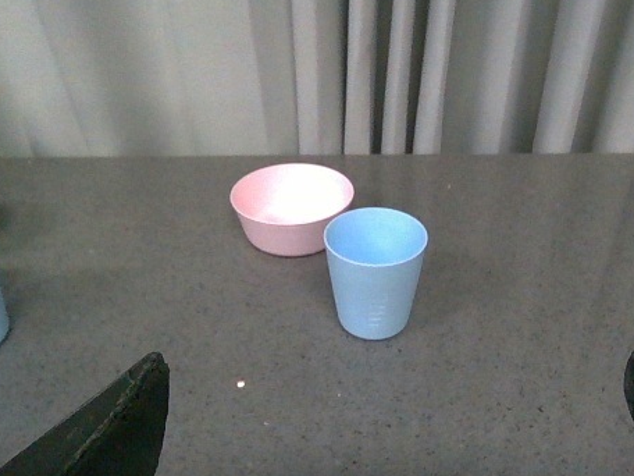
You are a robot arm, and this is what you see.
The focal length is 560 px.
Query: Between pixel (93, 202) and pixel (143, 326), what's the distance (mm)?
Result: It's about 247 mm.
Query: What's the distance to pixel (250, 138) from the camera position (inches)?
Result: Estimated at 29.1 in.
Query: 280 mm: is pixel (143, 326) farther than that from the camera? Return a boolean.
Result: true
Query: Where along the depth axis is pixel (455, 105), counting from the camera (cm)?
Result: I'd say 70.6 cm.
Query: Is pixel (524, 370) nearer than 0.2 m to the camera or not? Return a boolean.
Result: false
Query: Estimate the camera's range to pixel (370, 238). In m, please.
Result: That's 0.448 m.
